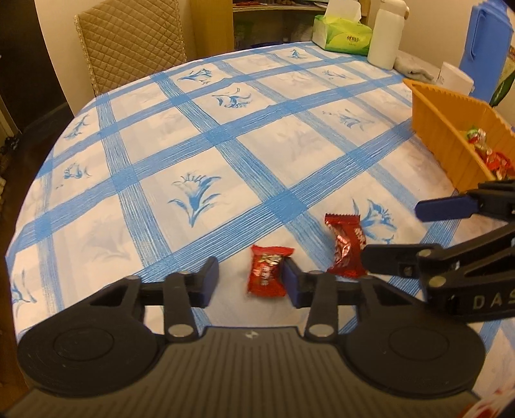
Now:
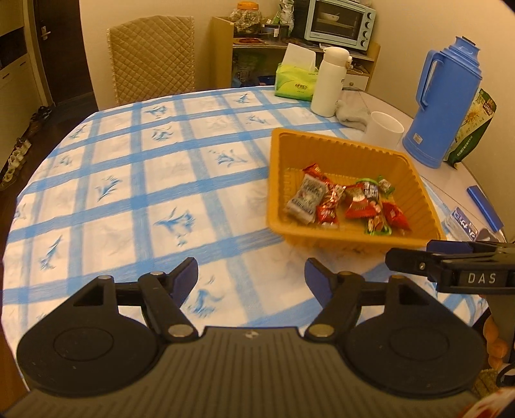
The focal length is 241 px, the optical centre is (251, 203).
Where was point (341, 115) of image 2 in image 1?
[406, 67]
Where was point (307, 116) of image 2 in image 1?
[373, 69]
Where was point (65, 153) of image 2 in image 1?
[68, 161]
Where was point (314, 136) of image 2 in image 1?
[434, 88]
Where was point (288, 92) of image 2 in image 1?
[340, 46]
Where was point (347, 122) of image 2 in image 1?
[411, 74]
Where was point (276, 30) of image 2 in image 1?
out of view
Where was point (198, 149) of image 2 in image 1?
[306, 112]
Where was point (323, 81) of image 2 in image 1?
[383, 31]
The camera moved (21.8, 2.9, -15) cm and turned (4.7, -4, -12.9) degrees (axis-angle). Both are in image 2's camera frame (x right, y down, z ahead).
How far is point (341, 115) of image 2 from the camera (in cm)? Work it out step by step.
Match in image 1: (406, 67)
Lens distortion: too large to triangulate
Depth by eye ≈ 55.5 cm
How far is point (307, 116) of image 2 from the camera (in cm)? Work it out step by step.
Match in image 1: (373, 69)
Lens distortion: too large to triangulate
Depth by eye ≈ 57.5 cm
